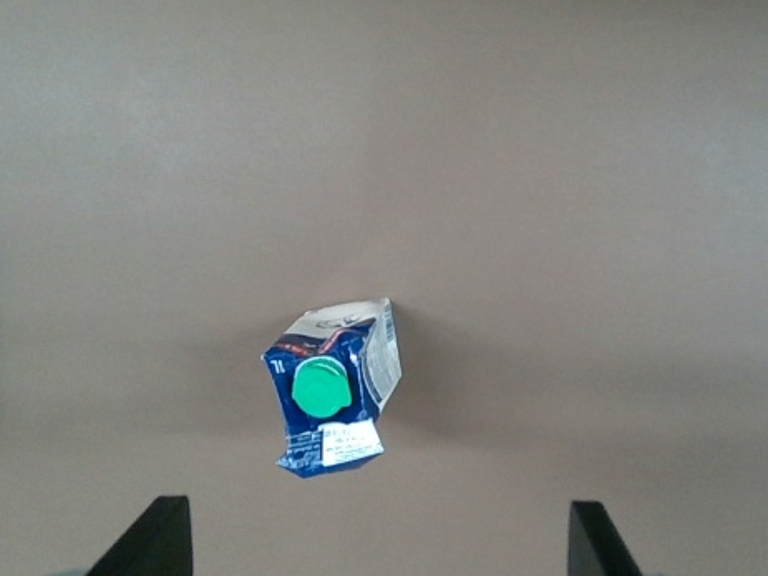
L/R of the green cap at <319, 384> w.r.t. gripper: left
